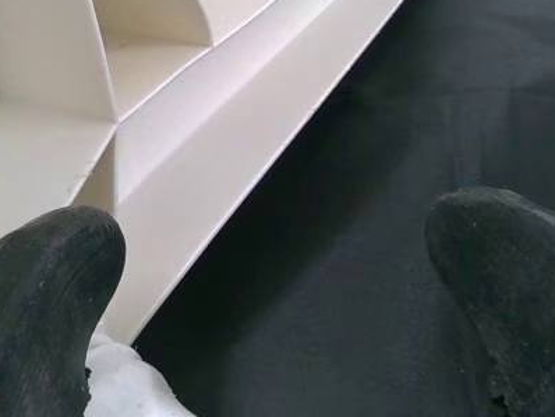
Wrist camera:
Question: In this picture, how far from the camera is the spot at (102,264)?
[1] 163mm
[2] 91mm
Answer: 2

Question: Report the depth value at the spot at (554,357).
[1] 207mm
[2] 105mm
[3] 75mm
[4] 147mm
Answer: 3

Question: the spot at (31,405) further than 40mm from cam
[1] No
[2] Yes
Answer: 2

